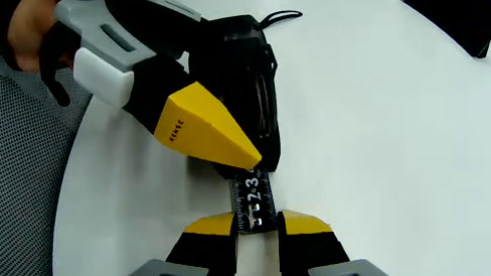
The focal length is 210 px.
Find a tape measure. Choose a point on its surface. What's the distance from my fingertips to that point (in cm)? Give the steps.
Where the fingertips would meet: at (257, 210), depth ≈ 12.5 cm
Tape measure: at (254, 204), depth ≈ 11.3 cm
Forward = object depth − fingertip depth = 11.3 − 12.5 = -1.2 cm
Right of the fingertips ≈ -0.3 cm
Down from the fingertips ≈ -0.9 cm
Distance = √(forward² + right² + down²) = √((-1.2)² + (-0.3)² + (-0.9)²) = 1.5 cm
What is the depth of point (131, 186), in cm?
14.4
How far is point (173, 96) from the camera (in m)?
0.083
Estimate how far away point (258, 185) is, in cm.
12.1
